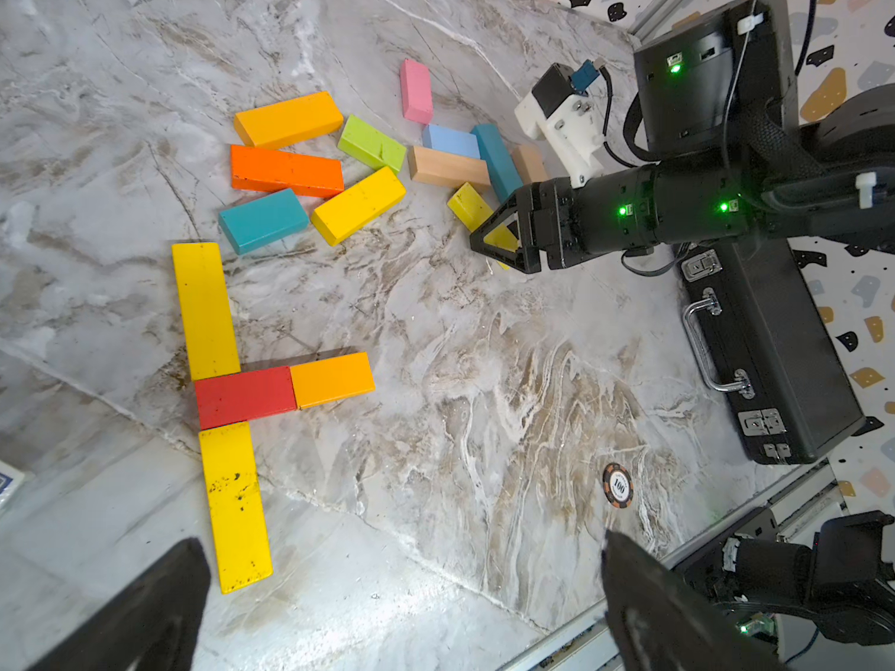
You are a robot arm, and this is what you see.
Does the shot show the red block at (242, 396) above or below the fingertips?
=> In the shot, the red block at (242, 396) is above the fingertips.
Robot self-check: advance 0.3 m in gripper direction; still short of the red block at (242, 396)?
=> Nope
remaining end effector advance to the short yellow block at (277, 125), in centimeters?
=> I'd say 30.6 cm.
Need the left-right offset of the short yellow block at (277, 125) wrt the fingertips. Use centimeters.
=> It comes to 10.4 cm to the left.
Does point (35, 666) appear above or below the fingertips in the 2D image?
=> In the 2D image, point (35, 666) is below the fingertips.
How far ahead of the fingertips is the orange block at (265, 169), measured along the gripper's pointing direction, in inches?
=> The orange block at (265, 169) is 10.7 in ahead.
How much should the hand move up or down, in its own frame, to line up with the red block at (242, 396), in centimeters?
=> Move the gripper 6.7 cm down.
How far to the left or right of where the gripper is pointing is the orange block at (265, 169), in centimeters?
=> 10.8 cm to the left, roughly.
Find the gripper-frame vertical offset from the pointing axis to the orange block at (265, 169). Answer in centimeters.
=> Move the gripper 5.2 cm up.
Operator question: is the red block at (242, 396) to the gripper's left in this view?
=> Yep
